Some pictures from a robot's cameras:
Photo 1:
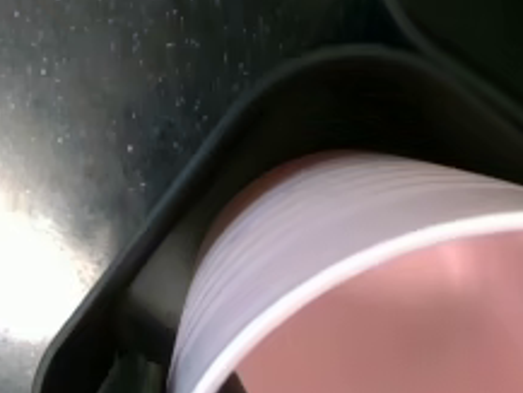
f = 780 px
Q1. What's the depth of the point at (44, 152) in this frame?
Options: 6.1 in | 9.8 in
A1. 6.1 in

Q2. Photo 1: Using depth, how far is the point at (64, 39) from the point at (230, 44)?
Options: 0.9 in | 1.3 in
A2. 1.3 in

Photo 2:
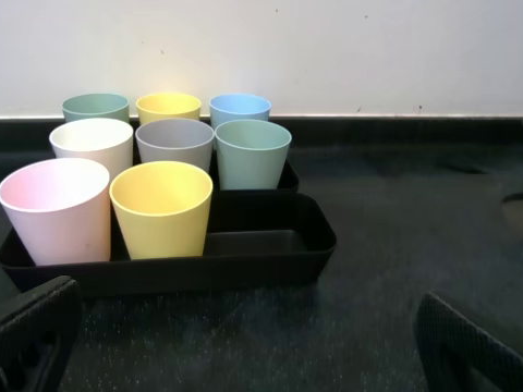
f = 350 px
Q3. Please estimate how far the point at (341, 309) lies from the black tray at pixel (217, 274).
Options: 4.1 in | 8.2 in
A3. 4.1 in

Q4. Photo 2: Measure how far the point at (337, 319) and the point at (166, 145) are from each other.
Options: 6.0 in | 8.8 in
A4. 8.8 in

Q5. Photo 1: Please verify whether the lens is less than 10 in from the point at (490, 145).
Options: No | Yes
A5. Yes

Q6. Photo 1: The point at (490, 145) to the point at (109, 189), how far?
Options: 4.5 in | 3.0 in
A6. 3.0 in

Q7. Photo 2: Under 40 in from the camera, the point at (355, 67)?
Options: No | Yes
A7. Yes

